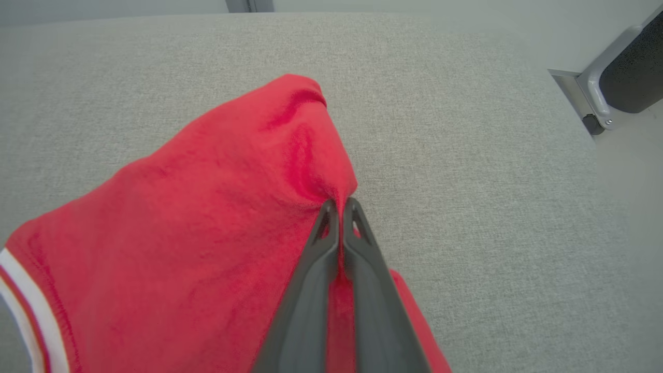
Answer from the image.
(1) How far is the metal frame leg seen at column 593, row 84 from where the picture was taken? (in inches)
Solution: 29 inches.
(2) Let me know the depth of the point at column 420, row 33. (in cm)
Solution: 31 centimeters.
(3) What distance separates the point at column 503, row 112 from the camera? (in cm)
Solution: 26 centimeters.
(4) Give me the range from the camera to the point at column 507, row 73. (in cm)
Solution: 29 centimeters.
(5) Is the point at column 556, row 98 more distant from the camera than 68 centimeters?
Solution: No.
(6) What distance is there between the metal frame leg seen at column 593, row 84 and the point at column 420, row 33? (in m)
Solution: 0.83 meters.
